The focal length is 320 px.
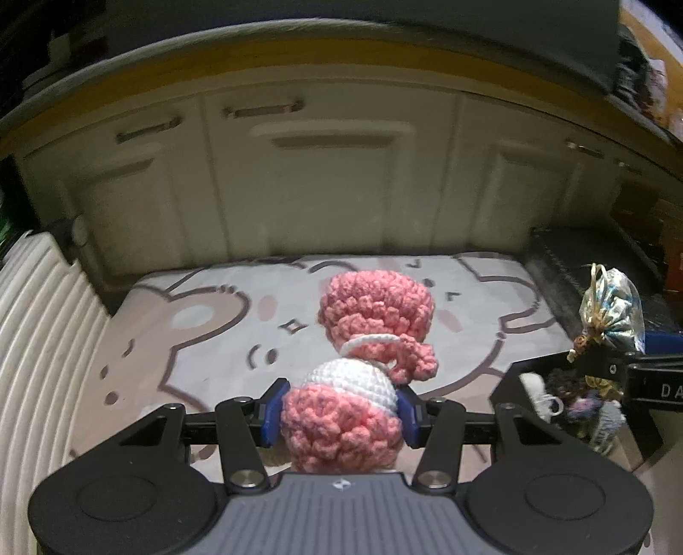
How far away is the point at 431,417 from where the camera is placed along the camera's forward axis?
4.16 inches

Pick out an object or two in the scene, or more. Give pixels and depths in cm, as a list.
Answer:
- black box (512, 376): 30.6 cm
- pouch (610, 312): 13.9 cm
- cartoon-print mat (205, 333): 41.5 cm
- pink-and-white crochet toy (362, 363): 13.3 cm

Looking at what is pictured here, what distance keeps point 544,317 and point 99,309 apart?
2.414ft

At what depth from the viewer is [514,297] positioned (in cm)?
48.4

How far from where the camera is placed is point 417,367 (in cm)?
13.7

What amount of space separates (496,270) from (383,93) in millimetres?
357

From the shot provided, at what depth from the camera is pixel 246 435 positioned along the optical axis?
0.081 meters

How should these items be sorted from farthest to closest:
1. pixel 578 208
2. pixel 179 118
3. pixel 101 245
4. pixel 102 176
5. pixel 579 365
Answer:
1. pixel 578 208
2. pixel 101 245
3. pixel 102 176
4. pixel 179 118
5. pixel 579 365

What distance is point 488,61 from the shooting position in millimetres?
283

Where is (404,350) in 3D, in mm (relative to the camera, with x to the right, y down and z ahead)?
(27, 16, 135)

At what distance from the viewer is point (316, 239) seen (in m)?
0.516

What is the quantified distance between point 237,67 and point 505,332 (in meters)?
0.507

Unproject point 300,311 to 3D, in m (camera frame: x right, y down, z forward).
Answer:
(-0.057, -0.001, 0.444)

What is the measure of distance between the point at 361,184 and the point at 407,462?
1.239 ft

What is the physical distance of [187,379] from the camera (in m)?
0.363

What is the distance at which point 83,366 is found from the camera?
358 mm

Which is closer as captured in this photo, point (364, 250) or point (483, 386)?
point (483, 386)

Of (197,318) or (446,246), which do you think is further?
(446,246)
